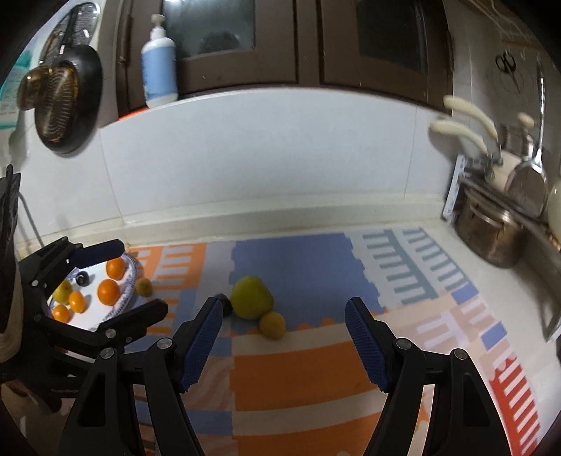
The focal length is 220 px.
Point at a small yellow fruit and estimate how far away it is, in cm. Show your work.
Position in the image: (272, 325)
Edge pixels: (258, 325), (286, 325)
Apparent span = 286 − 258 = 28 px
Actual span ≈ 2.8 cm
Depth = focal length × actual span ÷ apparent span = 220 × 2.8 ÷ 28 = 22.0 cm
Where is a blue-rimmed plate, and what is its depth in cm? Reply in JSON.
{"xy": [129, 284], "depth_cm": 26.5}
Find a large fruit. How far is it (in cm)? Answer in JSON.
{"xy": [252, 297], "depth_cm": 21.6}
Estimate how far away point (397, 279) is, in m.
0.28
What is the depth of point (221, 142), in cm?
30.8
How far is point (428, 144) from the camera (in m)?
0.34
